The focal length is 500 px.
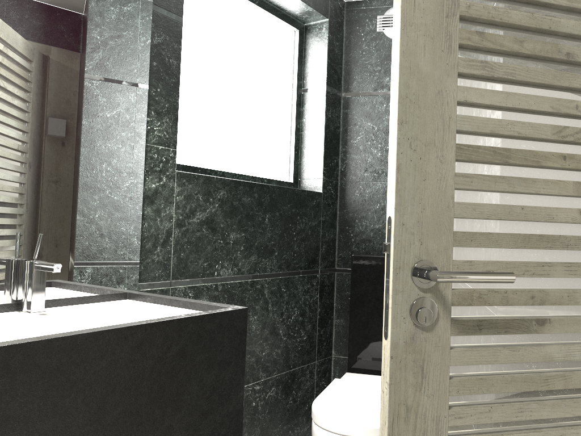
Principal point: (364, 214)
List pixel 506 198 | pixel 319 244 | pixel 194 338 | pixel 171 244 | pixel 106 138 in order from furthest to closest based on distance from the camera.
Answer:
1. pixel 319 244
2. pixel 171 244
3. pixel 106 138
4. pixel 194 338
5. pixel 506 198

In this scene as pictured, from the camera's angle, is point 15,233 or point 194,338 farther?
point 15,233

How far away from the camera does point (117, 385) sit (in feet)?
4.02

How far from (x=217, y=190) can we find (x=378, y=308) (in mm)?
1132

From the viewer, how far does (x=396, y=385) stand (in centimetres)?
106

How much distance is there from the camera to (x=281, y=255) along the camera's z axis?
2695 mm

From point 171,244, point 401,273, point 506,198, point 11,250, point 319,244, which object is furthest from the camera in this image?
point 319,244

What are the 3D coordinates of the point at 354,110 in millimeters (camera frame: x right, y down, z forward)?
(-66, -658, 3161)

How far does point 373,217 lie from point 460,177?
2.00 meters

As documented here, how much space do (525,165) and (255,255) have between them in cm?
167

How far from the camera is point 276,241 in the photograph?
2.65 metres

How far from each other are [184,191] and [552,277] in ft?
5.16

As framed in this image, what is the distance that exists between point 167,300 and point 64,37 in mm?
954

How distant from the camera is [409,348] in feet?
3.51

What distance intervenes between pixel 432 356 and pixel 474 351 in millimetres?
102

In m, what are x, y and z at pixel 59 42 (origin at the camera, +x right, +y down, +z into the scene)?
(-1.01, -0.57, 1.65)

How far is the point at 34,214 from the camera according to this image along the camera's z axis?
5.21 ft

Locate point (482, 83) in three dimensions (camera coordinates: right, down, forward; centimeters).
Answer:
(28, -31, 116)

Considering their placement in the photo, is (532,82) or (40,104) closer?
(532,82)

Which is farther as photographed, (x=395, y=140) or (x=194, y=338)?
(x=194, y=338)

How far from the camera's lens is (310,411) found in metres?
2.93

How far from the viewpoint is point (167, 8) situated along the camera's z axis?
81.1 inches

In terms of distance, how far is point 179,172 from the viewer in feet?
6.95
